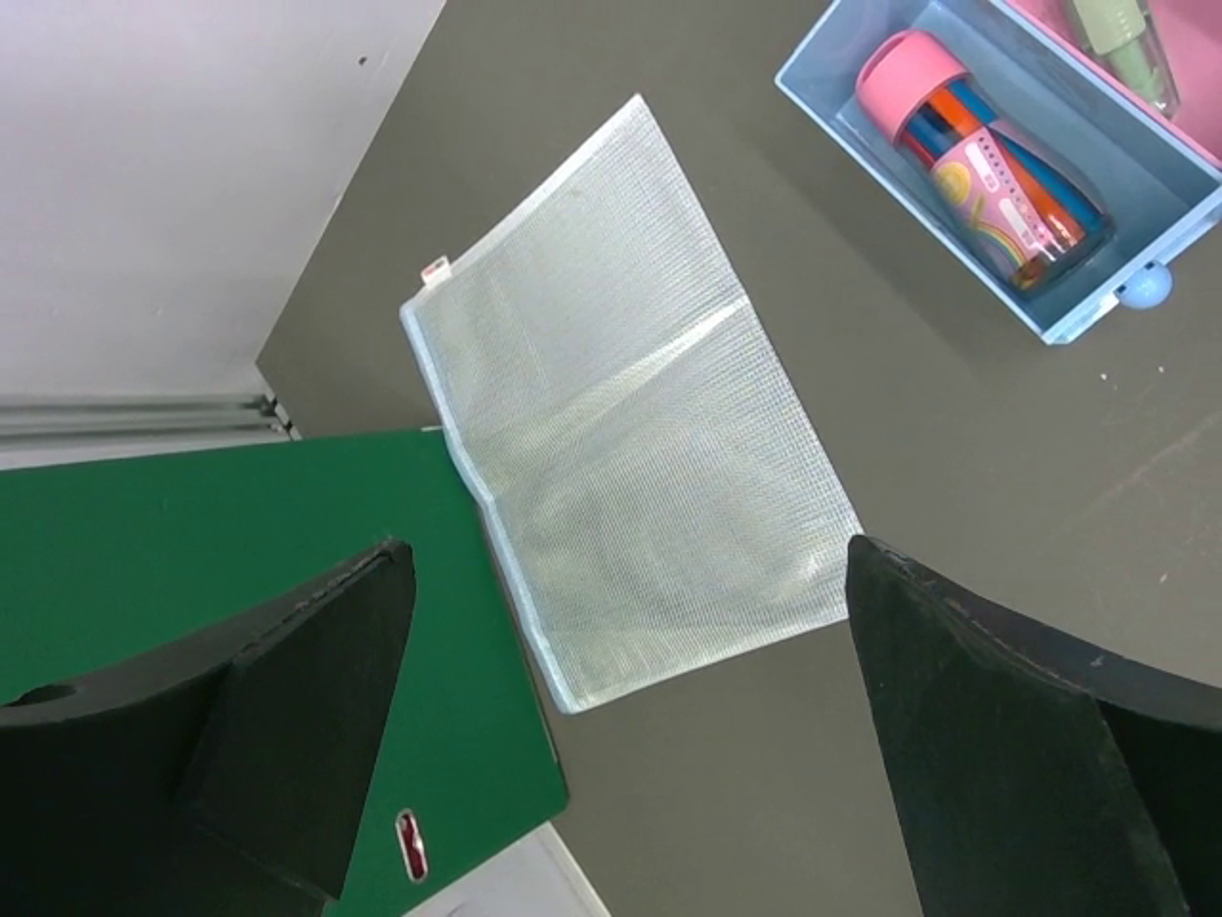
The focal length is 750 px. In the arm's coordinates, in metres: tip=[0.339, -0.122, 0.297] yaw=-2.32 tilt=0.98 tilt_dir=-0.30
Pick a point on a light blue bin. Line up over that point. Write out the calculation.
Light blue bin: at (1159, 191)
Where the gripper would land: (925, 484)
Offset right in the image ≈ 0.096 m
Offset up in the image ≈ 0.126 m
Image right, in the arm's axes = (cos(yaw), sin(yaw)) = (cos(-2.32), sin(-2.32)) = (-0.681, -0.732)
Image up, in the arm's axes = (-sin(yaw), cos(yaw)) = (0.732, -0.681)
Move = offset right × image right + offset up × image up = 0.096 × (-0.681, -0.732) + 0.126 × (0.732, -0.681) = (0.027, -0.156) m
Target = tip + move = (0.339, -0.122) + (0.027, -0.156) = (0.366, -0.278) m
Distance to move = √(0.027² + (-0.156)²) = 0.158 m
Lined up before moving (within 0.02 m)? 0.158 ≥ 0.02, so no
